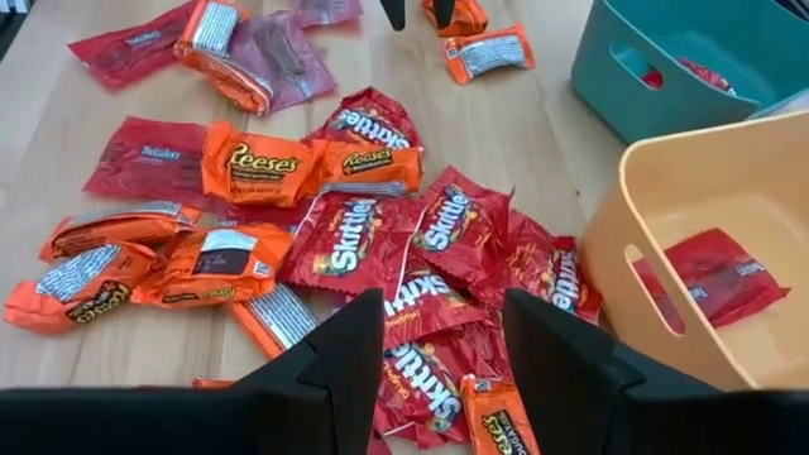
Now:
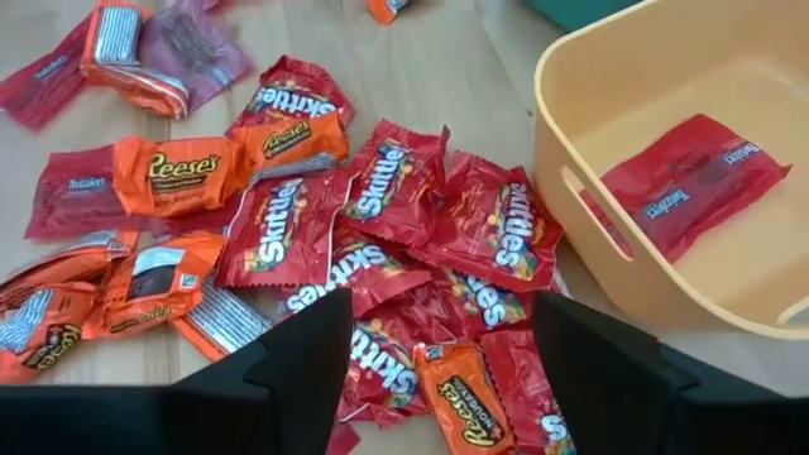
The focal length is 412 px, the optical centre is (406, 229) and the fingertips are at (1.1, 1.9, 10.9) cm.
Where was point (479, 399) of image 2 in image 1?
[521, 436]
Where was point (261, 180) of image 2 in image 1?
[331, 191]
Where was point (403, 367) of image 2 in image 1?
[450, 393]
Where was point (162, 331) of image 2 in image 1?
[209, 311]
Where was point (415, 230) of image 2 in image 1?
[476, 271]
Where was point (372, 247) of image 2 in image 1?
[437, 277]
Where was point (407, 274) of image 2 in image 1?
[466, 309]
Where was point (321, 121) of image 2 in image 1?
[403, 154]
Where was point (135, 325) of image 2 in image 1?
[193, 299]
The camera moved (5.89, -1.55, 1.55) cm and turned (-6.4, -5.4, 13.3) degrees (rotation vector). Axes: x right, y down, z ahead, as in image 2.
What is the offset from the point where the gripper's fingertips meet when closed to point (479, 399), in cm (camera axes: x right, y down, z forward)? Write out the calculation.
In image 1: (521, 436)
Lens distortion: small
Without the rotation = (521, 436) rotated by (6.4, 5.4, -13.3) degrees = (597, 352)
Shift in x = 597 - 479 = 118 px
Pixels from centre = 597 - 406 = 191 px
Depth = (focal length * move right - pixels from centre * move ahead) / shift = (412 * 5.89 - 191 * 1.55) / 118 = (2426.68 - 296.05) / 118 = 2130.63 / 118 = 18.1 cm
Right of the camera = (x - centre x) * depth / focal length = (479 - 406) * 18.1 / 412 = 3.2 cm
Down from the camera = (y - centre y) * depth / focal length = (399 - 229) * 18.1 / 412 = 7.5 cm
From the fingertips = (right, down, depth) - fingertips = (3.2, 7.5, 18.1) - (1.1, 1.9, 10.9) = (2.1, 5.6, 7.2) cm
Would the fingertips close on that exact spot? no
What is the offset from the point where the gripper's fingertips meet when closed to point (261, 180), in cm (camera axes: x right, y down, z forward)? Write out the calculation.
In image 1: (331, 191)
Lens distortion: small
Without the rotation = (331, 191) rotated by (6.4, 5.4, -13.3) degrees = (357, 159)
Shift in x = 357 - 261 = 96 px
Pixels from centre = 357 - 406 = -49 px
Depth = (focal length * move right - pixels from centre * move ahead) / shift = (412 * 5.89 - (-49) * 1.55) / 96 = (2426.68 - (-75.95)) / 96 = 2502.63 / 96 = 26.1 cm
Right of the camera = (x - centre x) * depth / focal length = (261 - 406) * 26.1 / 412 = -9.2 cm
Down from the camera = (y - centre y) * depth / focal length = (180 - 229) * 26.1 / 412 = -3.1 cm
From the fingertips = (right, down, depth) - fingertips = (-9.2, -3.1, 26.1) - (1.1, 1.9, 10.9) = (-10.3, -5.0, 15.2) cm
Would the fingertips close on that exact spot? no
